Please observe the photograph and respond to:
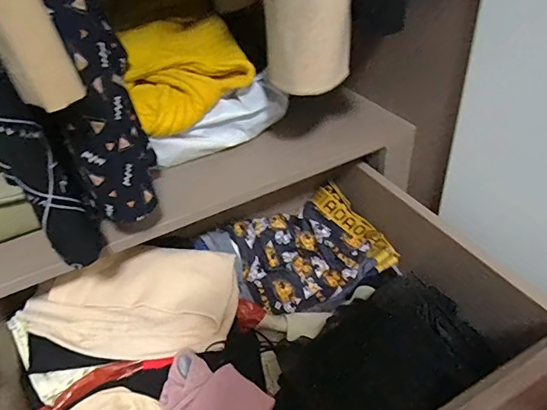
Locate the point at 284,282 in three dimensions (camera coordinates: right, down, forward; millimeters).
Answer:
(17, 122, 691)

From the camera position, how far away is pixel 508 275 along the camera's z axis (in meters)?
0.516

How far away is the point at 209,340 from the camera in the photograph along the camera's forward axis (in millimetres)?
554

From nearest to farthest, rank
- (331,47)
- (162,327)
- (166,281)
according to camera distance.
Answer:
(331,47) < (162,327) < (166,281)

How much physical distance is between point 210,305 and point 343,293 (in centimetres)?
21.4

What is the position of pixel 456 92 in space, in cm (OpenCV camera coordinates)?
(24.0, -14.7, 57.3)

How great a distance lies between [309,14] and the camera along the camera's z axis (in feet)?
1.556

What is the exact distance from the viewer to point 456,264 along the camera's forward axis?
58.4 centimetres

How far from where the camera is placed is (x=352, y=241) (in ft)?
2.348

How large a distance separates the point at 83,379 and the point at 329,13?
513mm

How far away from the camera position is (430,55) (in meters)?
0.567

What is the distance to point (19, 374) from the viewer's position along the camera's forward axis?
53.1 cm

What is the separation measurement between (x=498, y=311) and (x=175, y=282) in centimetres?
42.4

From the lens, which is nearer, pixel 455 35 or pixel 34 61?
pixel 34 61

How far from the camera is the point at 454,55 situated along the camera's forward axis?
1.781 ft

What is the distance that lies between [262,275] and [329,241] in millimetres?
124

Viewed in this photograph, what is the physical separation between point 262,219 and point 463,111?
0.350 meters

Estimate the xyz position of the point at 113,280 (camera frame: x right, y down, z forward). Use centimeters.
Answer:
(-22.5, 10.6, 60.8)

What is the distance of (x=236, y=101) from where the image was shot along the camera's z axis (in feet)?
2.087

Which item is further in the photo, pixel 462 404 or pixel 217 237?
pixel 217 237

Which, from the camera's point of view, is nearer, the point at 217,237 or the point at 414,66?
the point at 414,66

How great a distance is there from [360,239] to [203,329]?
297 mm

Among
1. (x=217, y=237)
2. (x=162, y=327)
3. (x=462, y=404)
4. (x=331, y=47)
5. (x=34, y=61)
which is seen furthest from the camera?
(x=217, y=237)
